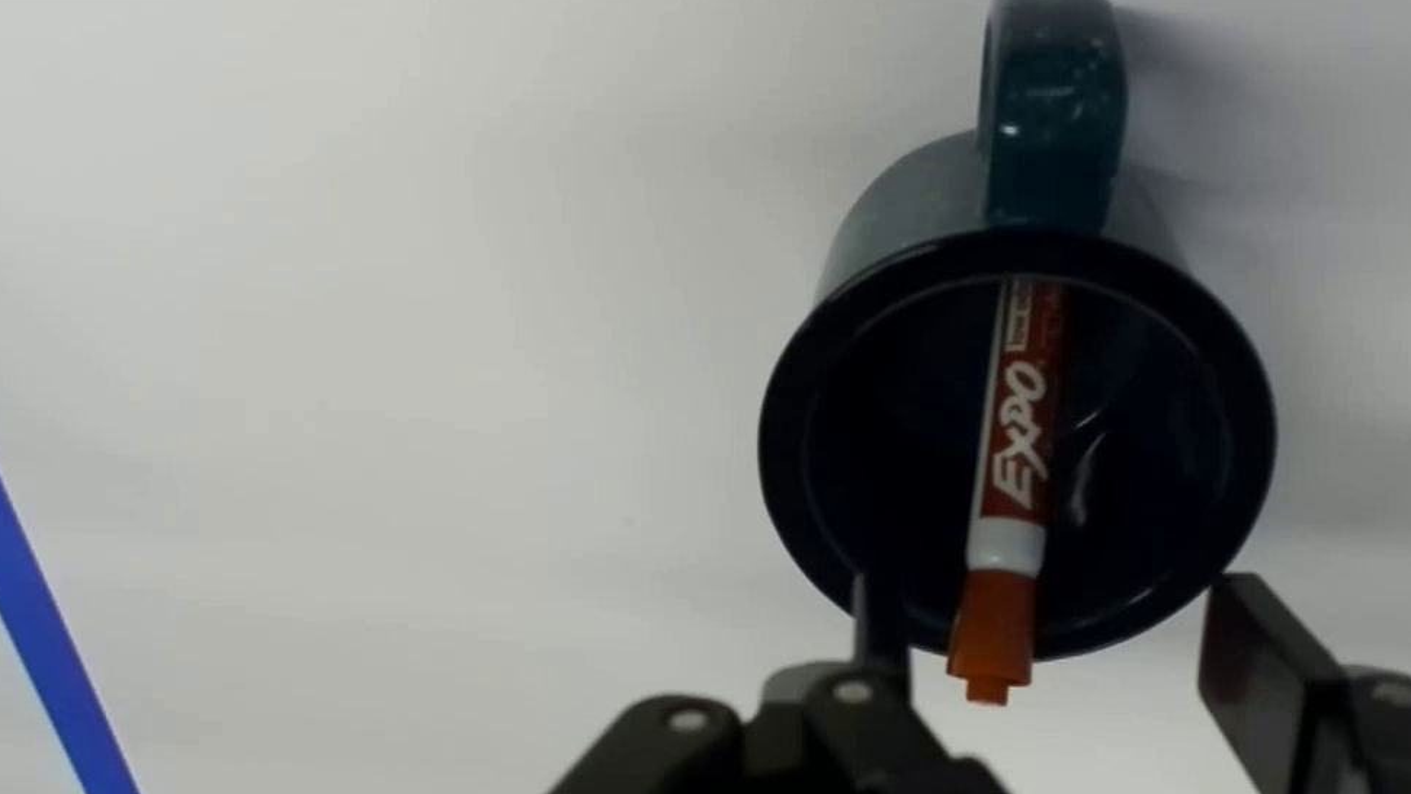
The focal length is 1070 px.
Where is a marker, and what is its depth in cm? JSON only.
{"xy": [996, 621], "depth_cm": 23.0}
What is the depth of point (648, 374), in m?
0.316
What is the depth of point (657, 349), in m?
0.311
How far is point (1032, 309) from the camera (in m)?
0.244
